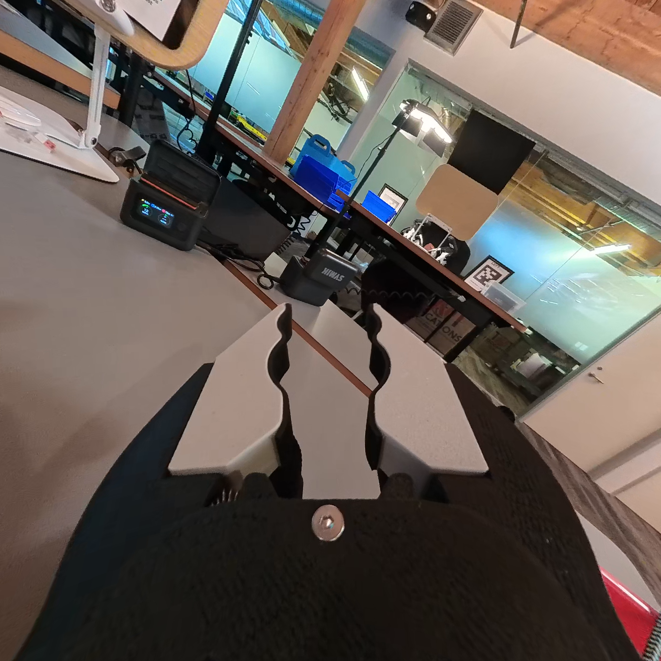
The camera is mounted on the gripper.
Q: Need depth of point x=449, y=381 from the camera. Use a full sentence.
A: The distance between the lens and point x=449, y=381 is 8.6 cm.
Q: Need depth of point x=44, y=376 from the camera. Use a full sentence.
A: The distance between the lens and point x=44, y=376 is 14.5 cm.
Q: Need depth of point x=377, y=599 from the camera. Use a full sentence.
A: The distance between the lens and point x=377, y=599 is 4.2 cm.
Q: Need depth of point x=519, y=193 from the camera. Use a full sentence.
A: The distance between the lens and point x=519, y=193 is 304.8 cm.
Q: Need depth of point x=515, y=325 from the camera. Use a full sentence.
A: The distance between the lens and point x=515, y=325 is 131.9 cm.
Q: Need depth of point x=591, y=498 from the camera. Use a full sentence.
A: The distance between the lens and point x=591, y=498 is 270.5 cm.
